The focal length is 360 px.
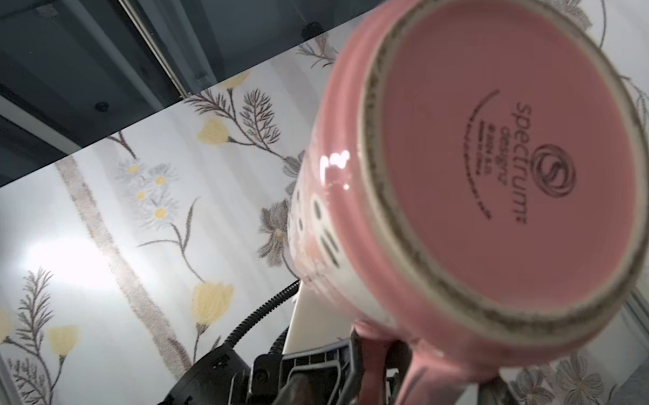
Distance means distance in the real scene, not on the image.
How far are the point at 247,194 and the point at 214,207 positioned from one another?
0.067 metres

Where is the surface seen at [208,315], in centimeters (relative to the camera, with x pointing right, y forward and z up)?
(-20.6, 73.3, -19.4)

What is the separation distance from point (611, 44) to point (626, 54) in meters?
0.028

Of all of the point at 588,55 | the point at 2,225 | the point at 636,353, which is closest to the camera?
the point at 588,55

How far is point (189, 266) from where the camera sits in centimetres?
75.6

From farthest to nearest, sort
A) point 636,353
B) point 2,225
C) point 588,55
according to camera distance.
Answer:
point 2,225
point 636,353
point 588,55

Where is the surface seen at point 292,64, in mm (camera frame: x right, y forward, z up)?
(-64, 835, 292)

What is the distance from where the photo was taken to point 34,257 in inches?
30.70

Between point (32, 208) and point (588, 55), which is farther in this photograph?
point (32, 208)

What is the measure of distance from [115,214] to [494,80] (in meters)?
0.834

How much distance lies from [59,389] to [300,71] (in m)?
0.705

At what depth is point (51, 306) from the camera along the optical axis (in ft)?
2.487

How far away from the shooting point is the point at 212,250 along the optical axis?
29.89 inches

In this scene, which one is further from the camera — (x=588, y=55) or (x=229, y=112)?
(x=229, y=112)

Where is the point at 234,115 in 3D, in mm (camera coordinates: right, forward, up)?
(-182, 819, 176)

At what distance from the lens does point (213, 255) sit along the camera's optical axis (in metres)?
0.757

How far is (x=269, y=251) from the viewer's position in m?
0.747

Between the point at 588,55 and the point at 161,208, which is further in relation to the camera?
the point at 161,208

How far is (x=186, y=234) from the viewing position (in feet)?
2.530

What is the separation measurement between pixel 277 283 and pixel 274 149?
258mm

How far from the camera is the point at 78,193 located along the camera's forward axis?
80.5 cm

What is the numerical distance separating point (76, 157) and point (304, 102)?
1.515ft

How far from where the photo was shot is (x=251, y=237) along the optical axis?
29.82 inches
